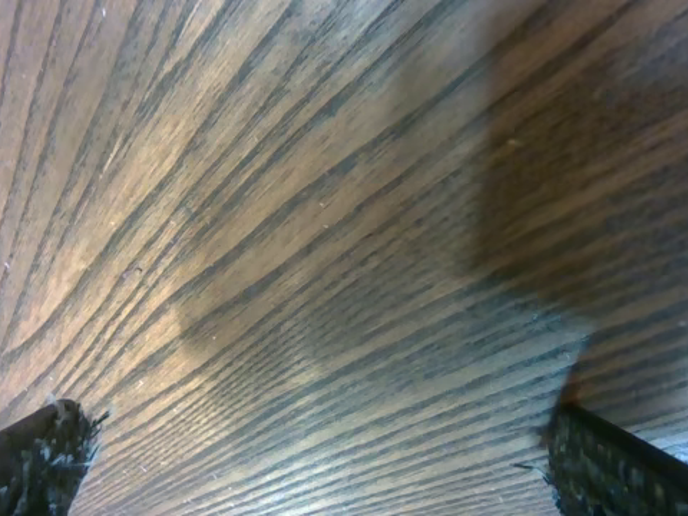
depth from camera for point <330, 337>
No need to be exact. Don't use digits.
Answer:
eleven centimetres
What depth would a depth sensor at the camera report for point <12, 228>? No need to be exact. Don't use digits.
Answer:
thirteen centimetres
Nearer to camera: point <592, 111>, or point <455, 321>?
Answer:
point <592, 111>
